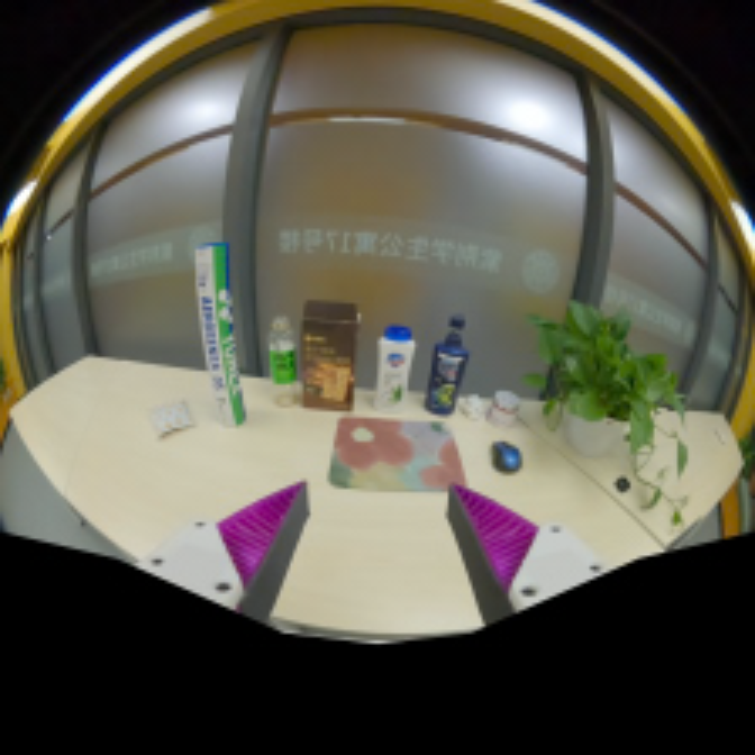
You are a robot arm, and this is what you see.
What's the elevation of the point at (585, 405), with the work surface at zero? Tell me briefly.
It's 7.1 in up.

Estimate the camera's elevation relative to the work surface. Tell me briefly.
The camera is at 16.6 in.

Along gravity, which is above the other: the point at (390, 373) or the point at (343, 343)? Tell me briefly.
The point at (343, 343) is higher.

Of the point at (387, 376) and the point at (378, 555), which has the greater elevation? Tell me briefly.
It's the point at (387, 376).

